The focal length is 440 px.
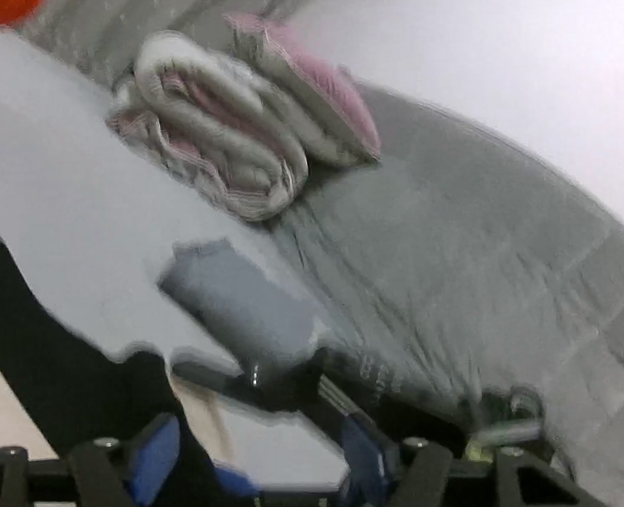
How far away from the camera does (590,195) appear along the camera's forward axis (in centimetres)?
91.1

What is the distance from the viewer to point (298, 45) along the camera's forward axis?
3.510 feet

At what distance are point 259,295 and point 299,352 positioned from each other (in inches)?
3.29

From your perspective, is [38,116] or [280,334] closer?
[280,334]

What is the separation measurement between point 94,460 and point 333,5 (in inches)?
94.71

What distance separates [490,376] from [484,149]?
0.61 m

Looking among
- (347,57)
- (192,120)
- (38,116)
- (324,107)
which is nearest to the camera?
(38,116)

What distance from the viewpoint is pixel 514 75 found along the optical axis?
3.992 feet

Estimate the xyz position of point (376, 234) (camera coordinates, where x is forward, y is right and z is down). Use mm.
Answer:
(1046, 153, -48)

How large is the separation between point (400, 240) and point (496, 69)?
2.435 feet

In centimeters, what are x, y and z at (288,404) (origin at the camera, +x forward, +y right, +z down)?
(19.4, -1.0, 6.8)

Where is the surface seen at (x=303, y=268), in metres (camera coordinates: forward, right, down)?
(1.037, -0.019, 0.036)

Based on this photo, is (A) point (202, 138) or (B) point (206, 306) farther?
(A) point (202, 138)

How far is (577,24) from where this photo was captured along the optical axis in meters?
1.17

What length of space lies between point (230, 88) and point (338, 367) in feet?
2.87

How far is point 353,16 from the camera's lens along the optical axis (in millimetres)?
1905

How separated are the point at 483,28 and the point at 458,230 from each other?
3.063 feet

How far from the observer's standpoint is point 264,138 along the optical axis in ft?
3.41

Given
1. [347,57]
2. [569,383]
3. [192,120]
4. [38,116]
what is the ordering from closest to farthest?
[38,116] → [569,383] → [192,120] → [347,57]

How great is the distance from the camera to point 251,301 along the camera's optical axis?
1.624ft

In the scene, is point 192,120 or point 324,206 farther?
point 324,206

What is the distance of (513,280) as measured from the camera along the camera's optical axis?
84.5 centimetres

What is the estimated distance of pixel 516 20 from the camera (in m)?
1.32
